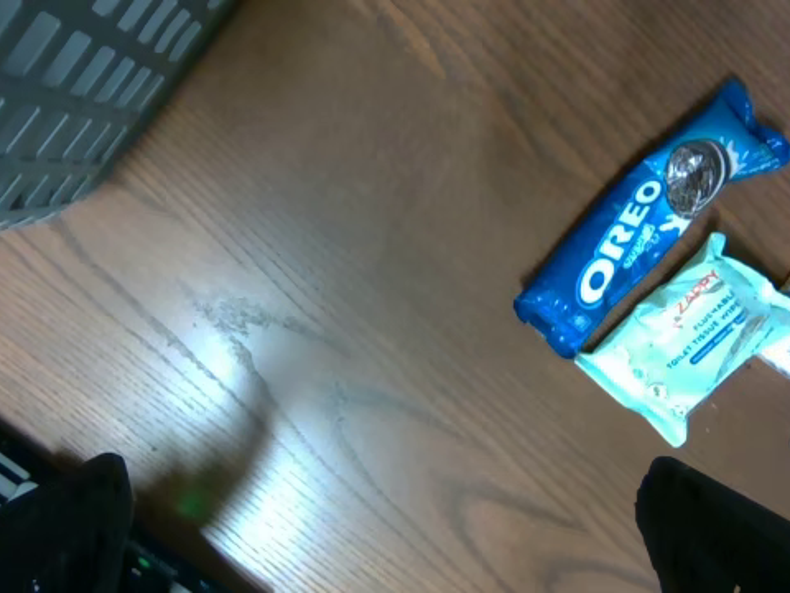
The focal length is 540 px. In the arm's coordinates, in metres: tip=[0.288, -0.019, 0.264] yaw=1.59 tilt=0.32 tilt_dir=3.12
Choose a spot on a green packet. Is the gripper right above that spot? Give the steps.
Green packet: at (715, 315)
Going straight down, the gripper lands at: (374, 293)
Offset right in the picture ≈ 0.208 m
Offset up in the picture ≈ -0.006 m
Picture right, in the arm's axes = (cos(yaw), sin(yaw)) = (cos(1.59), sin(1.59)) = (-0.019, 1.000)
Picture up, in the arm's axes = (-sin(yaw), cos(yaw)) = (-1.000, -0.019)
Move = offset right · picture right + offset up · picture up = 0.208 · (-0.019, 1.000) + (-0.006) · (-1.000, -0.019) = (0.002, 0.208) m
Goal = tip + move = (0.288, -0.019) + (0.002, 0.208) = (0.290, 0.189) m
Distance to move = √(0.002² + 0.208²) = 0.208 m
Lined up (within 0.02 m)? 0.208 ≥ 0.02, so no
